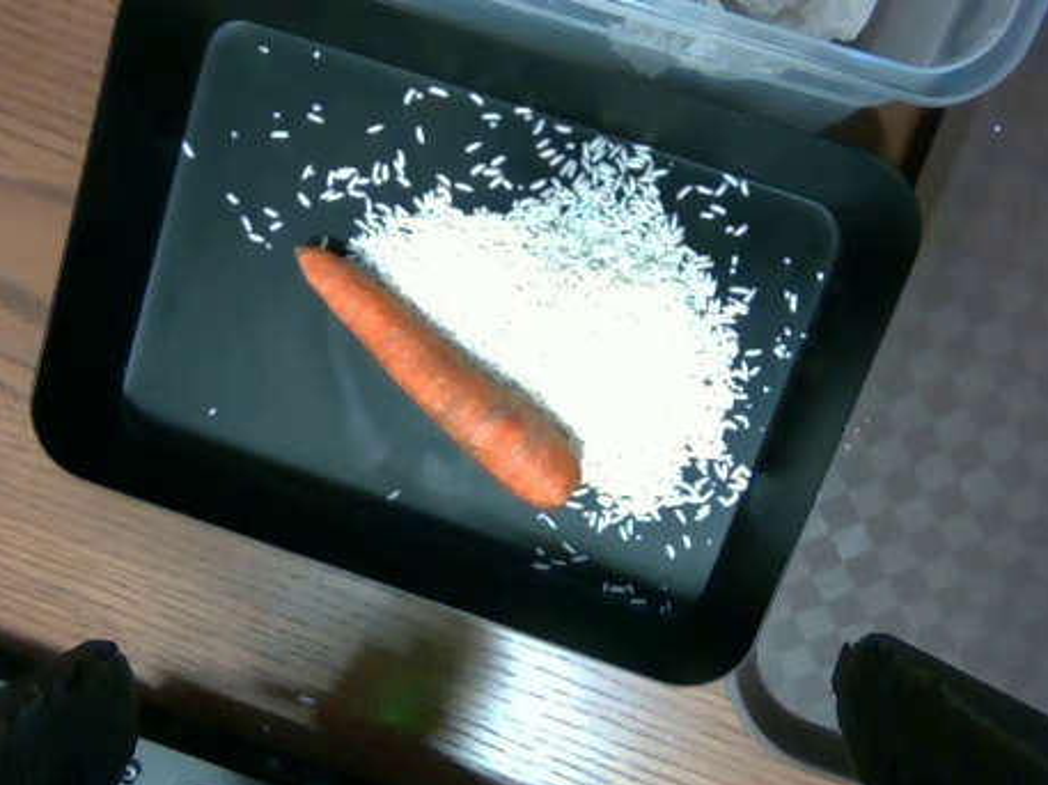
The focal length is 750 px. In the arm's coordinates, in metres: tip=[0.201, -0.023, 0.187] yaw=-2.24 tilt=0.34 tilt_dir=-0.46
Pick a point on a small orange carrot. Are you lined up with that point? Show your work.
Small orange carrot: at (439, 412)
Going straight down, the gripper lands at: (512, 449)
Gap right in the image ~ -0.027 m
Gap up in the image ~ 0.012 m
Image right, in the arm's axes = (cos(yaw), sin(yaw)) = (cos(-2.24), sin(-2.24)) = (-0.620, -0.784)
Image up, in the arm's axes = (-sin(yaw), cos(yaw)) = (0.784, -0.620)
Move = gap right * image right + gap up * image up = -0.027 * (-0.620, -0.784) + 0.012 * (0.784, -0.620) = (0.026, 0.014) m
Target = tip + move = (0.201, -0.023) + (0.026, 0.014) = (0.227, -0.009) m
Length of the move = sqrt(0.026**2 + 0.014**2) = 0.030 m
Lined up (within 0.02 m)? 0.030 >= 0.02, so no
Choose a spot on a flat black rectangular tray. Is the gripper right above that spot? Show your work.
Flat black rectangular tray: at (200, 345)
Going straight down, the gripper lands at: (512, 449)
Gap right in the image ~ -0.126 m
Gap up in the image ~ 0.034 m
Image right, in the arm's axes = (cos(yaw), sin(yaw)) = (cos(-2.24), sin(-2.24)) = (-0.620, -0.784)
Image up, in the arm's axes = (-sin(yaw), cos(yaw)) = (0.784, -0.620)
Move = gap right * image right + gap up * image up = -0.126 * (-0.620, -0.784) + 0.034 * (0.784, -0.620) = (0.105, 0.078) m
Target = tip + move = (0.201, -0.023) + (0.105, 0.078) = (0.306, 0.055) m
Length of the move = sqrt(0.105**2 + 0.078**2) = 0.131 m
Lined up (within 0.02 m)? 0.131 >= 0.02, so no
